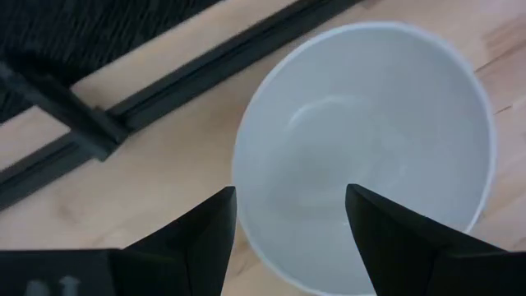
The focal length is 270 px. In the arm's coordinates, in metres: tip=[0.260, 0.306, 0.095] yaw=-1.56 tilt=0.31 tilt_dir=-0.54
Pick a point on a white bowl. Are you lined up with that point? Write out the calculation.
White bowl: at (367, 115)
Where the gripper would land: (262, 168)
Error right in the image ≈ 0.080 m
Error up in the image ≈ 0.037 m
Image right, in the arm's axes = (cos(yaw), sin(yaw)) = (cos(-1.56), sin(-1.56)) = (0.011, -1.000)
Image up, in the arm's axes = (-sin(yaw), cos(yaw)) = (1.000, 0.011)
Move = error right · image right + error up · image up = 0.080 · (0.011, -1.000) + 0.037 · (1.000, 0.011) = (0.038, -0.080) m
Goal = tip + move = (0.260, 0.306) + (0.038, -0.080) = (0.298, 0.226) m
Length of the move = √(0.038² + (-0.080)²) = 0.089 m
Lined up (within 0.02 m)? 0.089 ≥ 0.02, so no
